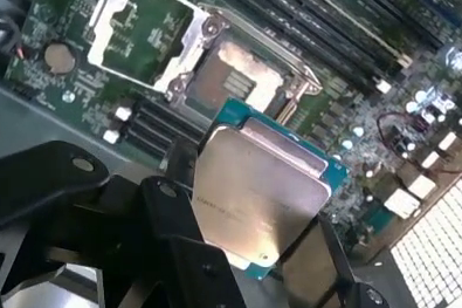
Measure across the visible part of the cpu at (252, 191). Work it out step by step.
Real size ≈ 4.1 cm
Edge pixels: (198, 157), (306, 225)
Size in the image = √((306 − 198)² + (225 − 157)²) = 128 px
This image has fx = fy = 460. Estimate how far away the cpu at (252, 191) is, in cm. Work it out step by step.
Depth = focal length × real size ÷ size in the image = 460 × 4.1 ÷ 128 = 14.7 cm
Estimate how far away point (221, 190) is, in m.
0.14
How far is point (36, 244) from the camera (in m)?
0.10
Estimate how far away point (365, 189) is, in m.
0.37
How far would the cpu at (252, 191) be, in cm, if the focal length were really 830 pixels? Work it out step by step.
Depth = focal length × real size ÷ size in the image = 830 × 4.1 ÷ 128 = 26.6 cm
